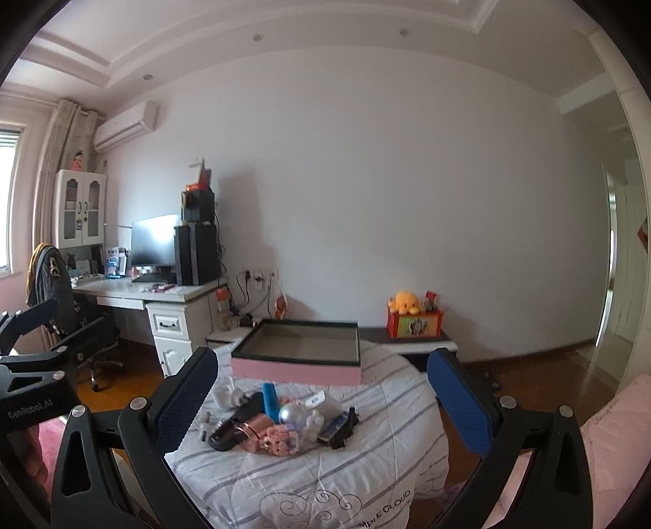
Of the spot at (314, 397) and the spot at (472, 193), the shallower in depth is the spot at (314, 397).
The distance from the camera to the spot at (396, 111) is 4.6 feet.
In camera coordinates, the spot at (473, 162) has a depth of 4.6 feet.
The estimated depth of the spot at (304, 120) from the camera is 4.8 feet.
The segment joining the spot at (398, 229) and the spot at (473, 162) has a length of 2.6 feet.
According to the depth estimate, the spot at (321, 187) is 5.0 feet from the camera.
